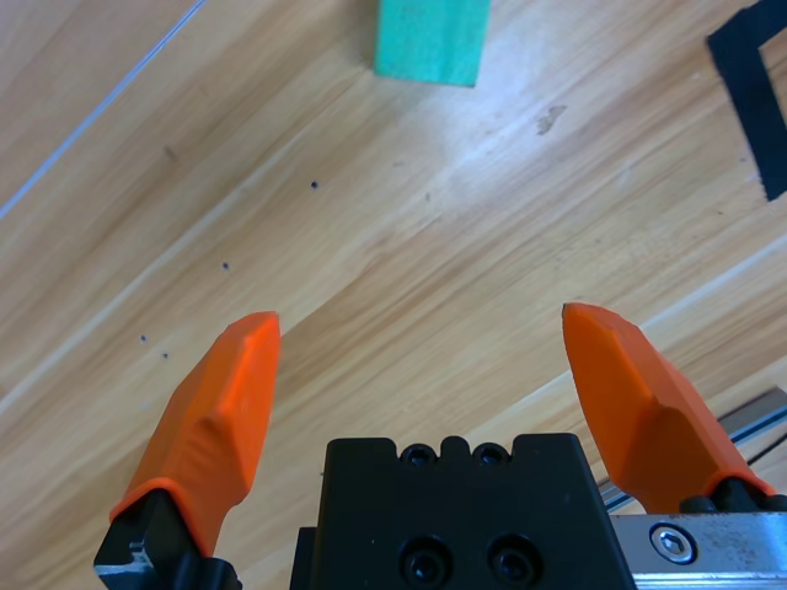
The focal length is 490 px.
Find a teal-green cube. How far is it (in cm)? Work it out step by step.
Location: (431, 41)
Endpoints: (375, 36), (483, 44)
Apparent span = sqrt((483 - 375)^2 + (44 - 36)^2) = 108 px
Actual span: about 4.1 cm
Depth = focal length * actual span / apparent span = 490 * 4.1 / 108 = 18.6 cm
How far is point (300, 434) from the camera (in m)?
0.324
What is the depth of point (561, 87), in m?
0.233
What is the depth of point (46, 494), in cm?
33.3
